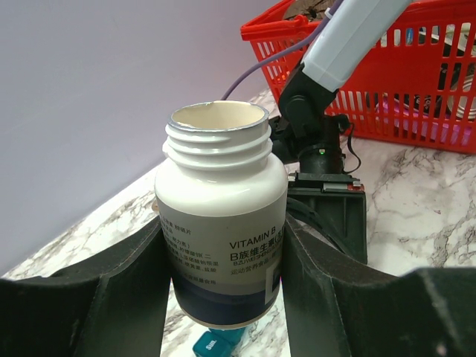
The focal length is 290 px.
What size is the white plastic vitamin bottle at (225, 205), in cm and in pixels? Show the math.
Physical span ≈ 9.1 cm
Endpoints: (206, 103), (248, 324)
Span in the image = √((248 − 206)² + (324 − 103)²) = 225 px
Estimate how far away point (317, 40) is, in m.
0.32
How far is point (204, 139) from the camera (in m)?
0.09
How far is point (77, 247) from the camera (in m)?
0.60
